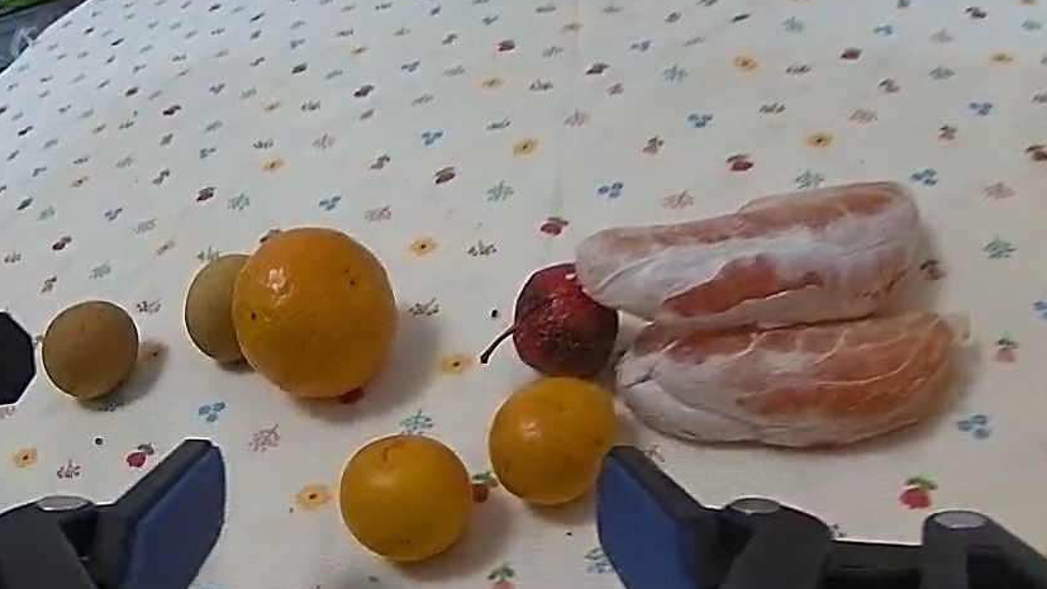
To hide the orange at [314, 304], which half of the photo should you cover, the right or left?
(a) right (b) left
b
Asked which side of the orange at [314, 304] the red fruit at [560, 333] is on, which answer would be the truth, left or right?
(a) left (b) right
b
